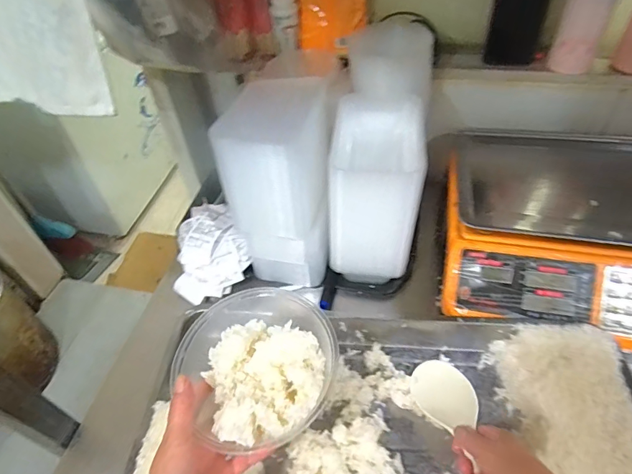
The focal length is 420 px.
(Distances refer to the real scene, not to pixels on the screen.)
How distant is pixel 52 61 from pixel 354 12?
498mm

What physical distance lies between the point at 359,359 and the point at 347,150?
30.2cm

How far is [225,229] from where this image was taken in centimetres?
68.3

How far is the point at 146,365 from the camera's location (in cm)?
61.5

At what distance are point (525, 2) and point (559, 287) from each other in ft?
1.38

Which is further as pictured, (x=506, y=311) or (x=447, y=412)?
(x=506, y=311)

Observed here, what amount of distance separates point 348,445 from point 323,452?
34 mm

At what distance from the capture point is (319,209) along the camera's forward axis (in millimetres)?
600

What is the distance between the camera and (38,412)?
19.41 inches

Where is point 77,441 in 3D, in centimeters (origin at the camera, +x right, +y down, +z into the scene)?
(-31.8, 27.3, 54.9)

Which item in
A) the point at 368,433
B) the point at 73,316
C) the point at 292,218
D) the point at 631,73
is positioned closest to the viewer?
the point at 368,433

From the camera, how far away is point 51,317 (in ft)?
5.53

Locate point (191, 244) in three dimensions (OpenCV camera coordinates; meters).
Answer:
(-0.203, 0.013, 0.676)

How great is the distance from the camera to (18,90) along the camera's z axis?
0.76 metres

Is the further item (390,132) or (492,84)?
(492,84)

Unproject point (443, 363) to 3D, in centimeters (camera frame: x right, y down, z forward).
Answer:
(17.4, 17.3, 57.5)

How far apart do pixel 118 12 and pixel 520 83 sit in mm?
621

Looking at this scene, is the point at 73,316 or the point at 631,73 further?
the point at 73,316

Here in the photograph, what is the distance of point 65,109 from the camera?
2.426 feet

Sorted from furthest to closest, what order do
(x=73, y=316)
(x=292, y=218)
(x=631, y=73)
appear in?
(x=73, y=316), (x=631, y=73), (x=292, y=218)

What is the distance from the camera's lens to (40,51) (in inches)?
26.43

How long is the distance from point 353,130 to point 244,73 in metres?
0.24

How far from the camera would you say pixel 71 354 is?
1601 mm
